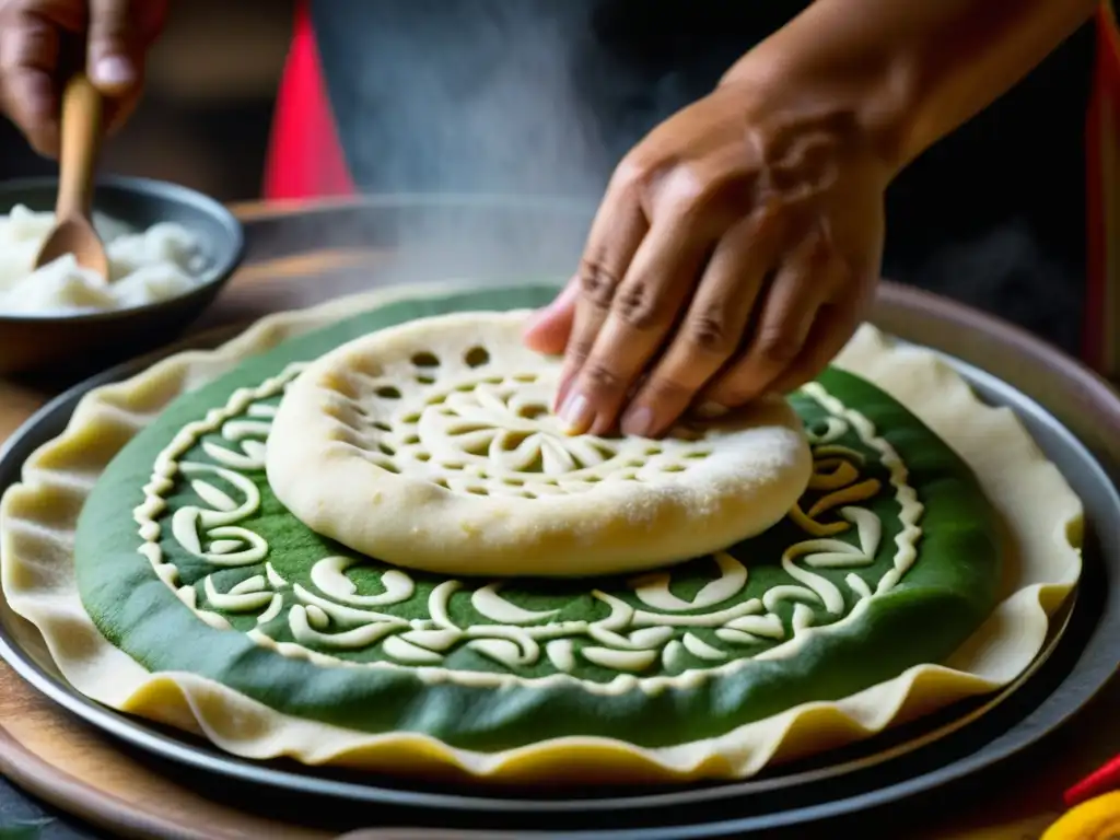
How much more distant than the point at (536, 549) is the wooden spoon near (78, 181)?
22.3cm
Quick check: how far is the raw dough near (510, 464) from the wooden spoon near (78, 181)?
30.1cm
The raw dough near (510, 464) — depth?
79.1cm
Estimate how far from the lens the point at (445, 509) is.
74.2cm
